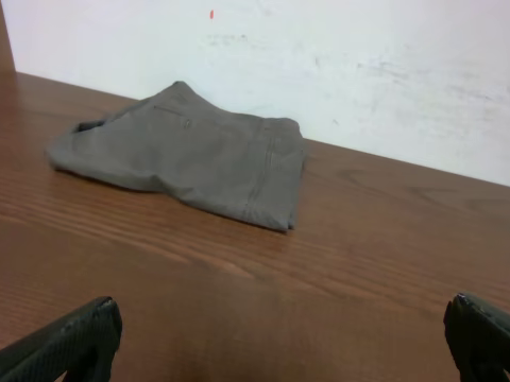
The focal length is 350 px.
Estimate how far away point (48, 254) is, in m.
0.30
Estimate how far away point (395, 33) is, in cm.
49.6
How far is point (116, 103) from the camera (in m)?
0.58
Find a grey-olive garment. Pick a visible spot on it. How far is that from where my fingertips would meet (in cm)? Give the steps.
Where the fingertips would meet: pixel (280, 313), depth ~ 9.5 cm
Grey-olive garment: pixel (188, 150), depth ~ 41.4 cm
Ahead = object depth - fingertip depth = 41.4 - 9.5 = 31.9 cm
Right of the fingertips ~ -11.3 cm
Down from the fingertips ~ -8.4 cm
Total distance = sqrt(ahead**2 + right**2 + down**2) = sqrt(31.9**2 + (-11.3)**2 + (-8.4)**2) = 34.9 cm
